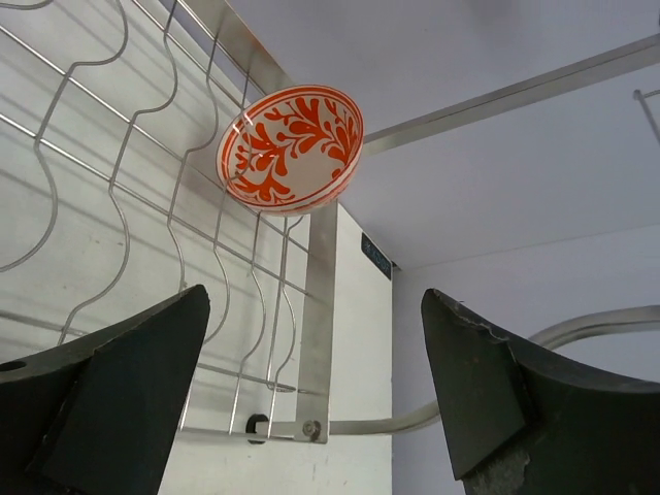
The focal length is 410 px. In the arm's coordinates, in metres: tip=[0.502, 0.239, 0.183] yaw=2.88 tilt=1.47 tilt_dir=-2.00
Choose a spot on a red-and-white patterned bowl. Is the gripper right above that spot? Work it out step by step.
Red-and-white patterned bowl: pixel (305, 129)
Where the gripper would land: (77, 353)
Offset right in the image ≈ 0.086 m
Offset up in the image ≈ 0.197 m
Image right, in the arm's axes = (cos(yaw), sin(yaw)) = (cos(2.88), sin(2.88)) = (-0.966, 0.259)
Image up, in the arm's axes = (-sin(yaw), cos(yaw)) = (-0.259, -0.966)
Move = offset right * image right + offset up * image up = 0.086 * (-0.966, 0.259) + 0.197 * (-0.259, -0.966) = (-0.134, -0.168) m
New position = tip + move = (0.502, 0.239) + (-0.134, -0.168) = (0.368, 0.071) m
Distance to move = sqrt((-0.134)^2 + (-0.168)^2) = 0.215 m
Lined up (within 0.02 m)? 0.215 >= 0.02, so no
